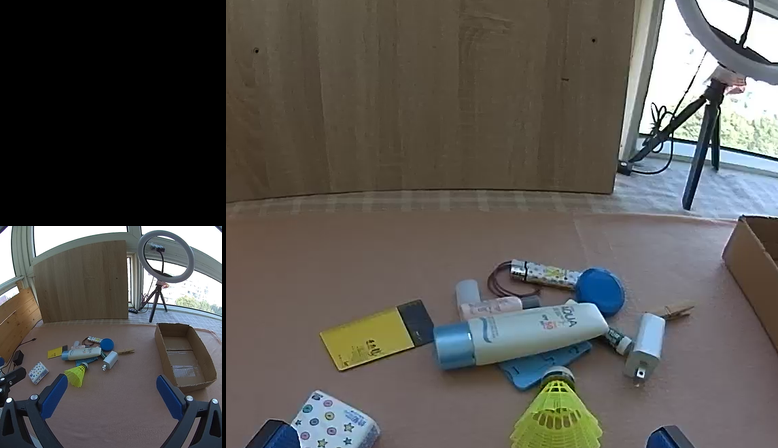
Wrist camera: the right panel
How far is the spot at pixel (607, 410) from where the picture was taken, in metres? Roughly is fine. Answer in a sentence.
The depth is 0.30 m.
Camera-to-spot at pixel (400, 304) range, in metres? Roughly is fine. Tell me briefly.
Roughly 0.38 m from the viewpoint.
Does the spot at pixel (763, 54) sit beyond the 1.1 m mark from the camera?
no
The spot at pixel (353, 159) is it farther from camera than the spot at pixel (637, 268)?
yes
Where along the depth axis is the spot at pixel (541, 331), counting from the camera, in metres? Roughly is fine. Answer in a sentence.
The depth is 0.32 m.
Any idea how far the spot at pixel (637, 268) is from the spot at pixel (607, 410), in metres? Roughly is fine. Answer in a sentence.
I'd say 0.18 m.
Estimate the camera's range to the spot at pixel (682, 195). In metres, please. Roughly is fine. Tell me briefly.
Looks like 0.57 m.
